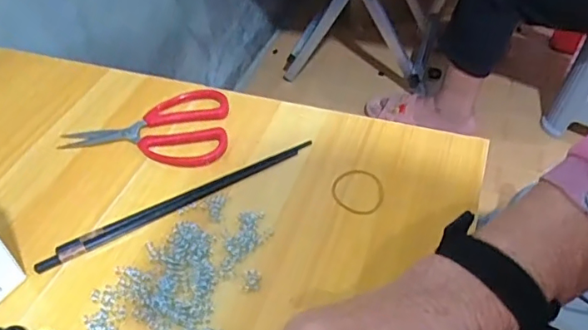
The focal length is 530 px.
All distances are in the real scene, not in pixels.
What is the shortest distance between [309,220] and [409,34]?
127.6cm

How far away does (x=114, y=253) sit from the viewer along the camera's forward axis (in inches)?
16.65

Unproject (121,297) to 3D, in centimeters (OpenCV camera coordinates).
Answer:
(-12.9, 9.9, 39.3)

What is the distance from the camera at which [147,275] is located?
404mm

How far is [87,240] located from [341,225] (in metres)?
0.207

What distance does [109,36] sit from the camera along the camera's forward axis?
889mm

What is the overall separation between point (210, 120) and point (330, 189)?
5.93 inches

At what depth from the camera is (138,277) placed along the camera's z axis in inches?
15.91

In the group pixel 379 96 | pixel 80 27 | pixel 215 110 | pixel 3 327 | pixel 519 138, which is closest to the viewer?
pixel 3 327

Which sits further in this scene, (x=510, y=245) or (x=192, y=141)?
(x=192, y=141)

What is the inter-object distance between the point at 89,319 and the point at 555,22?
1.022 meters

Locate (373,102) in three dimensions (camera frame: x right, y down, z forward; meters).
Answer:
(0.209, -0.164, 1.380)

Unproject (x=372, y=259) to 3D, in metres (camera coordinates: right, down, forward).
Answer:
(0.062, 0.074, 0.412)

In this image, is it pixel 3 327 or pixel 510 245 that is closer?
pixel 510 245

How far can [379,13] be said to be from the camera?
4.244 feet

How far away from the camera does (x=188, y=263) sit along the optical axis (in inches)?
16.08

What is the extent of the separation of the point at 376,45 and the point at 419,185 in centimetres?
114.4

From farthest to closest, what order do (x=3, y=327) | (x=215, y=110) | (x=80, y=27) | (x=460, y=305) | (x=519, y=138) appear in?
1. (x=519, y=138)
2. (x=80, y=27)
3. (x=215, y=110)
4. (x=3, y=327)
5. (x=460, y=305)

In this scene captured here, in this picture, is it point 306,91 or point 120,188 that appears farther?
point 306,91

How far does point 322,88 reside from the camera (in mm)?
1471

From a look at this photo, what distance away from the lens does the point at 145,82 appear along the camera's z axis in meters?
0.594

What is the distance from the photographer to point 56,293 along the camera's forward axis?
15.75 inches

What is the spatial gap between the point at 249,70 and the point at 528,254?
4.030ft
